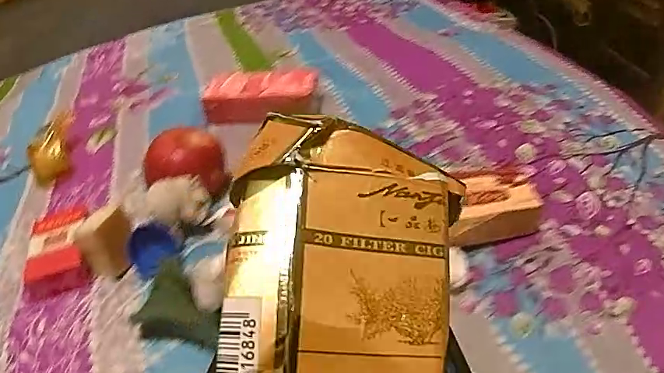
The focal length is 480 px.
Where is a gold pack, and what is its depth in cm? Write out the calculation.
Position in the image: (335, 339)
Endpoints: (219, 326), (446, 352)
Size in the image = √((446 − 219)² + (352 − 326)²) = 228 px
Actual size ≈ 4.4 cm
Distance = focal length × actual size ÷ size in the image = 480 × 4.4 ÷ 228 = 9.3 cm
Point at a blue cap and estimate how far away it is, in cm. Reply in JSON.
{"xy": [152, 251], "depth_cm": 34.5}
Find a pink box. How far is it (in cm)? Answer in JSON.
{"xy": [261, 95], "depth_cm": 51.2}
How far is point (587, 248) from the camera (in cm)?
34.4
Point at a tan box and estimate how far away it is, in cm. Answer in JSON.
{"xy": [495, 206], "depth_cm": 35.0}
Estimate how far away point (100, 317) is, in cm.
31.8
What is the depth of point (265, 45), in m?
0.705
